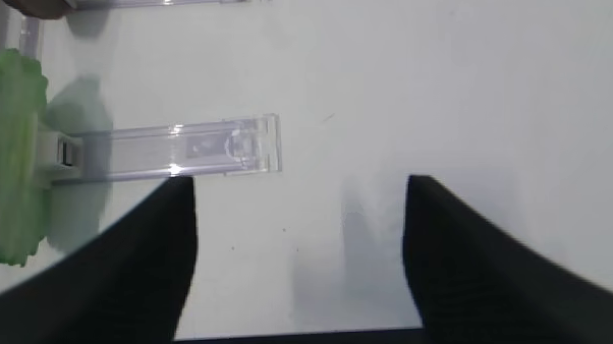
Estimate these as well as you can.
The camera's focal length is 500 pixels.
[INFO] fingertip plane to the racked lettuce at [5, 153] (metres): 0.133
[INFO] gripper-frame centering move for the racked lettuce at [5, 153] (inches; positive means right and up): [-6.1, -2.1]
